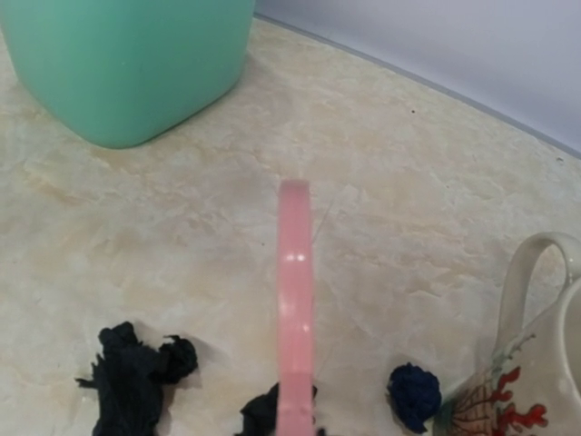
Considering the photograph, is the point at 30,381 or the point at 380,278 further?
the point at 380,278

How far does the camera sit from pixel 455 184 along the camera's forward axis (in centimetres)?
41.1

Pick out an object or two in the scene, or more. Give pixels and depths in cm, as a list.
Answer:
- brush (294, 300): 12.2 cm

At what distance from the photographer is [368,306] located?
320 millimetres

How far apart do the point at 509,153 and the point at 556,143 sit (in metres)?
0.106

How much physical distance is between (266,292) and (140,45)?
0.614 feet

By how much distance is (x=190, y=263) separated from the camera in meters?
0.316

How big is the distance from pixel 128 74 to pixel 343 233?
197 mm

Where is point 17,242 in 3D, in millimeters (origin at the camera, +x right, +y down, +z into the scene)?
(-190, 17, 300)

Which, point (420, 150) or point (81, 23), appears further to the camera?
point (420, 150)

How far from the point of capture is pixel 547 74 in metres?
0.463

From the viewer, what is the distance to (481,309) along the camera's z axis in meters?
0.333

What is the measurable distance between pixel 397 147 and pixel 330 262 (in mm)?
151

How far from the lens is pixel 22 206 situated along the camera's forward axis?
31.8cm

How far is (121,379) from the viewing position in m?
0.233

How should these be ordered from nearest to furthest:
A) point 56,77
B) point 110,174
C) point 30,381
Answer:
1. point 30,381
2. point 56,77
3. point 110,174

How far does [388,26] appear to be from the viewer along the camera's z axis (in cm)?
50.6

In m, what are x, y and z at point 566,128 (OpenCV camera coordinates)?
(0.335, -0.107, 0.497)
